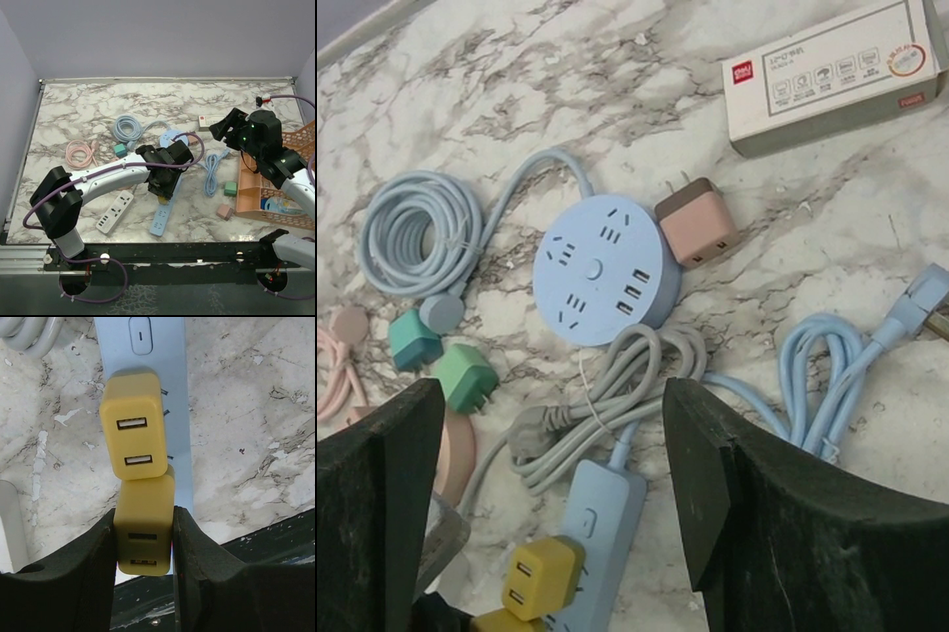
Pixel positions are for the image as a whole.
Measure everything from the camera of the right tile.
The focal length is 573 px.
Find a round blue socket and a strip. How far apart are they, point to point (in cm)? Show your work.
Round blue socket: at (604, 270), depth ≈ 39.6 cm
Strip: at (596, 527), depth ≈ 37.3 cm
Gap across the image ≈ 17.0 cm
Depth gap = 39.6 - 37.3 = 2.3 cm
Total distance = sqrt(gap across the image^2 + depth gap^2) = sqrt(17.0^2 + 2.3^2) = 17.2 cm
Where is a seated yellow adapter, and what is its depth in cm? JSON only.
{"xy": [541, 576], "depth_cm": 33.8}
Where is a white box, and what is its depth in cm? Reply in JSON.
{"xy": [835, 71], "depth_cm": 31.8}
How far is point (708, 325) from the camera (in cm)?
37.8
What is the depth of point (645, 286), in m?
0.376
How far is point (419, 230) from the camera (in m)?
0.535
